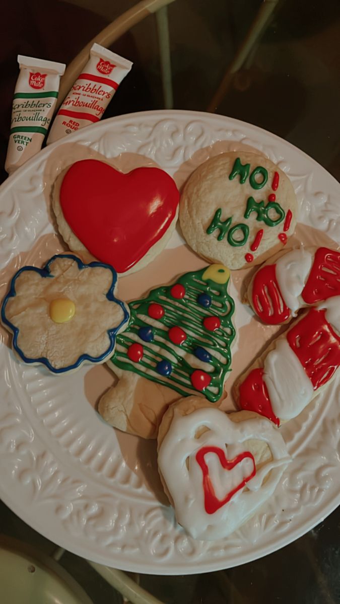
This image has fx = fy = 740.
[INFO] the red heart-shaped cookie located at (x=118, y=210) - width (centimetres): 6
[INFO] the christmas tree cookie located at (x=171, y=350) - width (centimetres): 6
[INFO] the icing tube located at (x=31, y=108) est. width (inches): 1
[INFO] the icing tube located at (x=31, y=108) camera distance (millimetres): 447
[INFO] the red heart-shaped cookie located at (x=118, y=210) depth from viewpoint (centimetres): 42
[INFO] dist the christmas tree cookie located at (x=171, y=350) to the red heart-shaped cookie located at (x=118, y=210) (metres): 0.08
